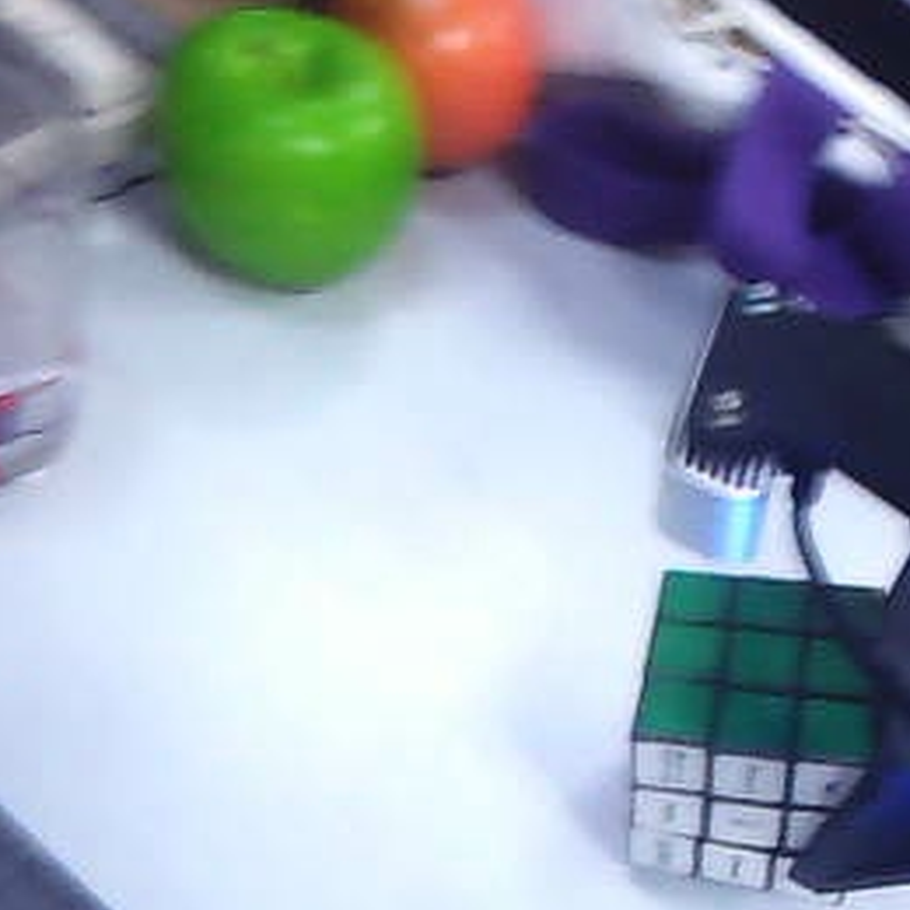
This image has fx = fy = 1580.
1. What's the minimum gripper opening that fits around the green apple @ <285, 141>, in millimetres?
around 77mm
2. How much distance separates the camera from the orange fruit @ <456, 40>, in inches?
around 20.6in
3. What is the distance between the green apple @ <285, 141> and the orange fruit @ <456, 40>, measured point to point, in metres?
around 0.089m
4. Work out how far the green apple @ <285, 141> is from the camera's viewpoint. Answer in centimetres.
around 46.4cm
